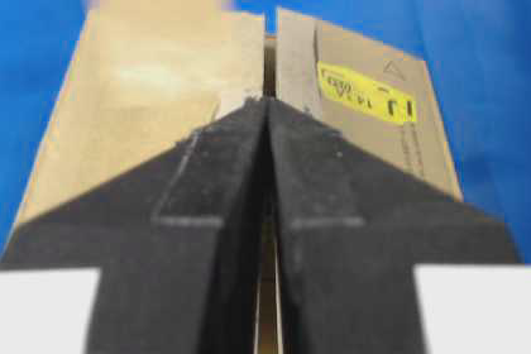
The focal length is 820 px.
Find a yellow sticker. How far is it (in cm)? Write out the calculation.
Position in the image: (345, 86)
Endpoints: (318, 75), (415, 116)
Span in the image = √((415 - 318)² + (116 - 75)²) = 105 px
True span ≈ 5.9 cm
Depth = focal length · true span / span in the image = 820 · 5.9 / 105 = 46.1 cm
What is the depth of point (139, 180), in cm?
11.3
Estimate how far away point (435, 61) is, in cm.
71.3
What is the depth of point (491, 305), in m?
0.080
